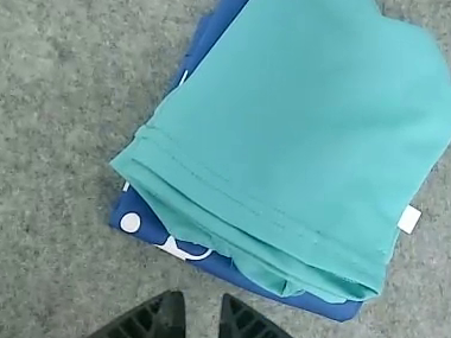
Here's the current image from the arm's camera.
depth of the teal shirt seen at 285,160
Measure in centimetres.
about 27.2 centimetres

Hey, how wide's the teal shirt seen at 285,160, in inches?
about 5.1 inches

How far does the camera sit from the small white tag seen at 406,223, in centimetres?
about 30.1 centimetres

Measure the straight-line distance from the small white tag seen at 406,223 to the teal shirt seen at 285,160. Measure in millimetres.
about 83 millimetres

